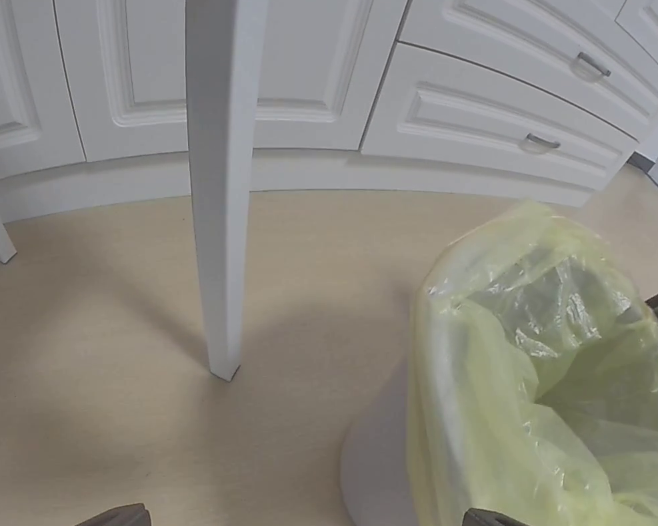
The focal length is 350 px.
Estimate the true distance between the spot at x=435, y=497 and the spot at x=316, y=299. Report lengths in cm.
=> ~34.8 centimetres
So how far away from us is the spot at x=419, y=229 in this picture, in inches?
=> ~24.2 inches
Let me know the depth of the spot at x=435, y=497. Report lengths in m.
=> ~0.114 metres
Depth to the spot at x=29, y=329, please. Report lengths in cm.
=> ~32.3 centimetres
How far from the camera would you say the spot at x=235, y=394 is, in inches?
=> ~13.2 inches
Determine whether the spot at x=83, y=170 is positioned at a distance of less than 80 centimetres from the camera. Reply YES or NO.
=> YES
